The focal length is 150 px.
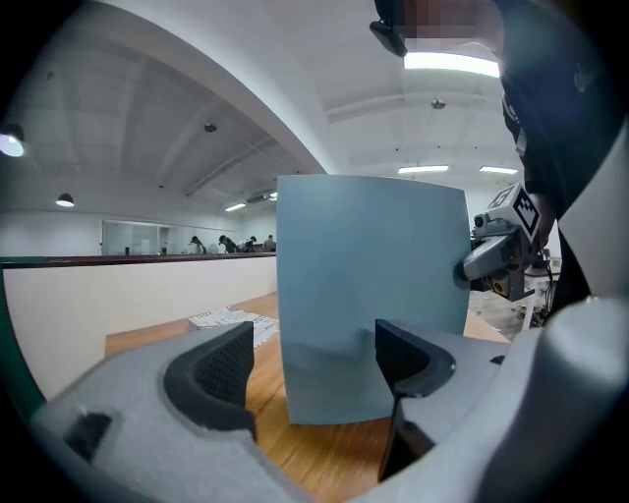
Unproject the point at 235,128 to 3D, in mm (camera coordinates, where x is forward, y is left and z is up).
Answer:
(2251, 1564, 2398)

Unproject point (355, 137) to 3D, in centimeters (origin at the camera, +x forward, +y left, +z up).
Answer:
(264.0, -87.1, 236.5)

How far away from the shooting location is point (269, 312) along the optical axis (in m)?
0.562

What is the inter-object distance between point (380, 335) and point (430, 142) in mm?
4157

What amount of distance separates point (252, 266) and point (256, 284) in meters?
0.103

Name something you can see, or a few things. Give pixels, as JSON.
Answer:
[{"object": "binder", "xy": [370, 286]}]

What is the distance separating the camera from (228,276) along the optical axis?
0.625 meters

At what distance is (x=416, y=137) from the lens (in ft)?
7.520

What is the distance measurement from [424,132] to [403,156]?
1.009m

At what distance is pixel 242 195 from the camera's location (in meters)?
5.416

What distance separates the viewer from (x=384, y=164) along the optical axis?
138.80 inches

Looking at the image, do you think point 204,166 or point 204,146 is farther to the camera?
point 204,166

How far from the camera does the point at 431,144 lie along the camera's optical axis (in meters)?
2.399

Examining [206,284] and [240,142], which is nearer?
[206,284]

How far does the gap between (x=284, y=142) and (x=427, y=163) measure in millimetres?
4058

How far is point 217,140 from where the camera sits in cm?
249.9

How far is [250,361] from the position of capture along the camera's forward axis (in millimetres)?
71

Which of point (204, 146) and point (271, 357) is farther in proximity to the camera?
point (204, 146)
